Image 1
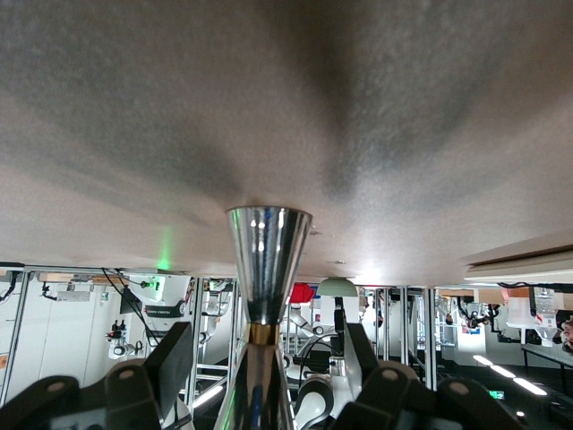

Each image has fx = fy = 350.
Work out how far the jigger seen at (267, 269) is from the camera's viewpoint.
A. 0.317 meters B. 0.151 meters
B. 0.151 meters
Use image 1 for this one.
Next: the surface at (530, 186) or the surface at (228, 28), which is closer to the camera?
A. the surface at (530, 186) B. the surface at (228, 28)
B. the surface at (228, 28)
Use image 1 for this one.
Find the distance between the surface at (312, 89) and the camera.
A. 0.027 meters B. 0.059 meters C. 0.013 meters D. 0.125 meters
B. 0.059 meters
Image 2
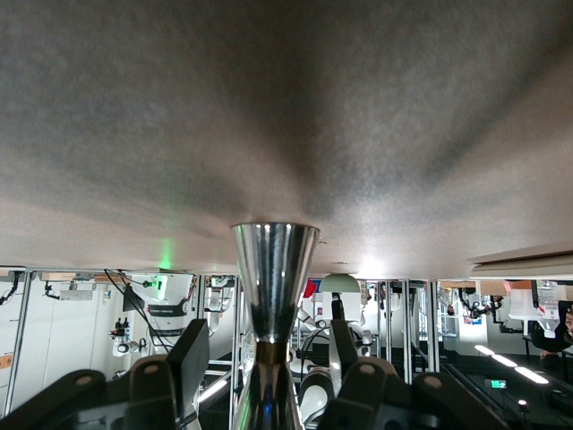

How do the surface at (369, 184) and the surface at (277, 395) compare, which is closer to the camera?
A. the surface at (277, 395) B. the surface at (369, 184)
B. the surface at (369, 184)
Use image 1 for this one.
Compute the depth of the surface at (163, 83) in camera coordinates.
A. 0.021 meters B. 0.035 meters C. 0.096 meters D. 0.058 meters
D. 0.058 meters
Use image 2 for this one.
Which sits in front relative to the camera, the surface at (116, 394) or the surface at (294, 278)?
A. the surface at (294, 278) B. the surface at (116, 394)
B. the surface at (116, 394)
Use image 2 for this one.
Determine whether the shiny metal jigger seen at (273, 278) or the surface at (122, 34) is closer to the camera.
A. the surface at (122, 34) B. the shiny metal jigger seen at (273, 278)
A. the surface at (122, 34)
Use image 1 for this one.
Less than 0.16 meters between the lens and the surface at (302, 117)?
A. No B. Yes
B. Yes
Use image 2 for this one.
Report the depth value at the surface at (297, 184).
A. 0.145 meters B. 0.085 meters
B. 0.085 meters
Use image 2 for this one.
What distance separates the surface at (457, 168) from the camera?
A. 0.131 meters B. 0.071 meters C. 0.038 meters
B. 0.071 meters
